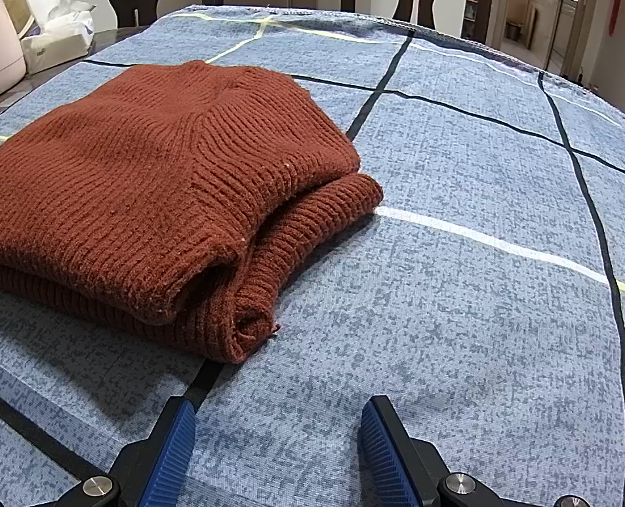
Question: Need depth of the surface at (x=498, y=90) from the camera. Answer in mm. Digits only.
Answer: 340

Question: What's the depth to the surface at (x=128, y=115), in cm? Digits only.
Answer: 18.2

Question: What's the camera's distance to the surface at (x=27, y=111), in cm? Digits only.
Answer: 28.5

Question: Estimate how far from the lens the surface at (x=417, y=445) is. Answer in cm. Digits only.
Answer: 9.2

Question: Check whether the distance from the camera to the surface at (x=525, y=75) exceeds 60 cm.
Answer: no

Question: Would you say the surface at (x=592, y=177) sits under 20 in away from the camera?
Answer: yes

